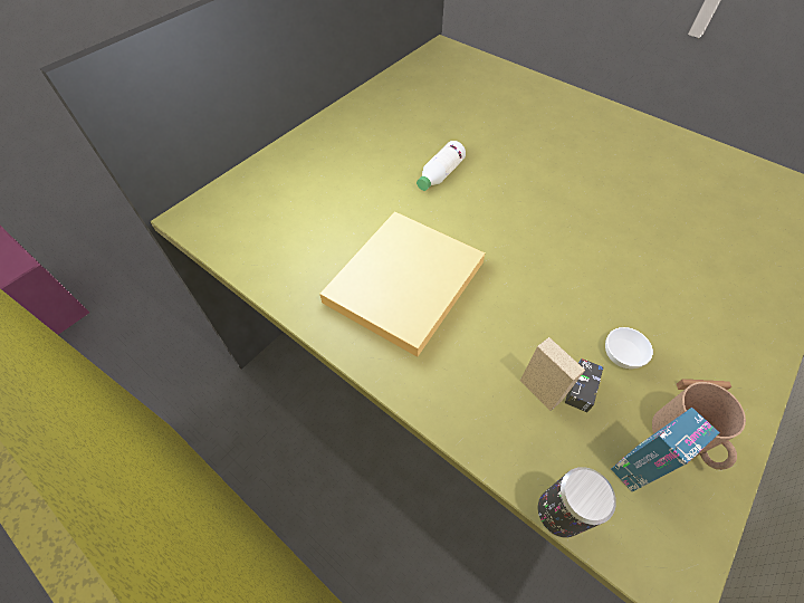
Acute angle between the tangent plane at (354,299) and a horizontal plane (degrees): 0
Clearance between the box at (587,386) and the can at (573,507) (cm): 13.2
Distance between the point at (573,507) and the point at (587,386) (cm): 23.3
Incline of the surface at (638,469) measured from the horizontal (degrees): 90
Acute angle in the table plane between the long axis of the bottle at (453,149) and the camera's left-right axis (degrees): 55
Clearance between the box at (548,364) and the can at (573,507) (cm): 11.9
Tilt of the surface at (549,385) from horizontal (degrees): 90
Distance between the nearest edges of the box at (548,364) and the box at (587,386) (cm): 0.6
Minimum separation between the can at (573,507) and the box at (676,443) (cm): 7.3
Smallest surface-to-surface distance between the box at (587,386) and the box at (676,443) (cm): 8.1
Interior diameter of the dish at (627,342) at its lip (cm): 7.2
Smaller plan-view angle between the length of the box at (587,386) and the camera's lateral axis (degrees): 64
